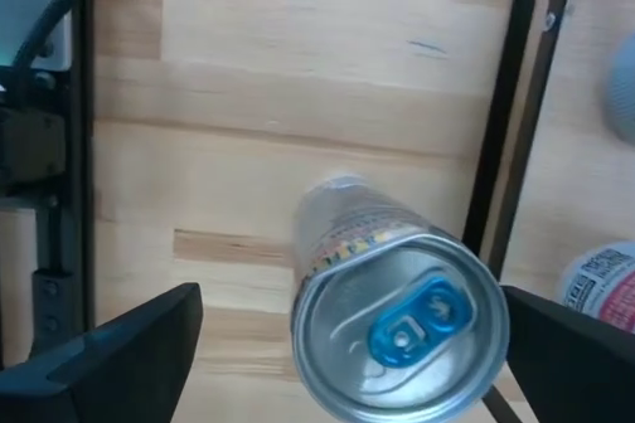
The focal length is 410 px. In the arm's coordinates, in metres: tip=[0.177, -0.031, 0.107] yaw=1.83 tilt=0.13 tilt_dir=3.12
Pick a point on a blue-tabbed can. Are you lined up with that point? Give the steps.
Blue-tabbed can: pixel (398, 330)
Going straight down, the gripper lands at: (348, 301)
Offset right in the picture ≈ 0.011 m
Offset up in the picture ≈ -0.002 m
Picture right, in the arm's axes = (cos(yaw), sin(yaw)) = (cos(1.83), sin(1.83)) = (-0.256, 0.967)
Picture up, in the arm's axes = (-sin(yaw), cos(yaw)) = (-0.967, -0.256)
Move = offset right × picture right + offset up × picture up = 0.011 × (-0.256, 0.967) + (-0.002) × (-0.967, -0.256) = (-0.001, 0.011) m
New position = tip + move = (0.177, -0.031) + (-0.001, 0.011) = (0.176, -0.020) m
Length of the move = √((-0.001)² + 0.011²) = 0.011 m
Lined up (within 0.02 m)? 0.011 < 0.02, so yes
